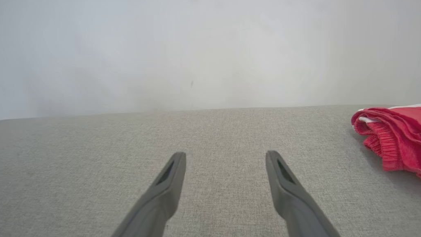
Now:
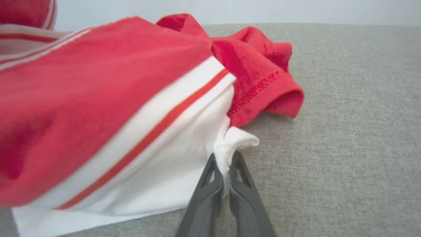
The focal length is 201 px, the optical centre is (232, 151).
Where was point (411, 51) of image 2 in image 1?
[316, 123]
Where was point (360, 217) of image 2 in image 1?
[267, 211]
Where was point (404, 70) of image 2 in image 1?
[308, 135]
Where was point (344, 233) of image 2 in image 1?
[258, 219]
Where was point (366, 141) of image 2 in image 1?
hidden
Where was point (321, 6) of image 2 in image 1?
[272, 94]
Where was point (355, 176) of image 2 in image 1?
[267, 192]
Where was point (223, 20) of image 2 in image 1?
[205, 104]
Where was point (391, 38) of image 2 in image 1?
[306, 116]
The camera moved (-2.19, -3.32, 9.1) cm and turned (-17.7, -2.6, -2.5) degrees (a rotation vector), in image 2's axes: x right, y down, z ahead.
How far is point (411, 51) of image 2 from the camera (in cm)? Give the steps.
Same point in image 1: (316, 123)
Lens distortion: too large to triangulate
Estimated depth: about 17.7 cm
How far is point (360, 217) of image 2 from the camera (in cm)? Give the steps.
Same point in image 1: (267, 211)
Lens distortion: small
Without the rotation = (267, 211) rotated by (17.7, 2.6, 2.5) degrees = (274, 149)
Disparity in x = 274 - 360 = -86 px
Pixels from centre = 274 - 232 = 42 px
Depth = (focal length * move right - pixels from centre * move ahead) / disparity = (201 * (-2.19) - 42 * 9.1) / (-86) = (-440.19 - 382.2) / (-86) = -822.39 / (-86) = 9.6 cm
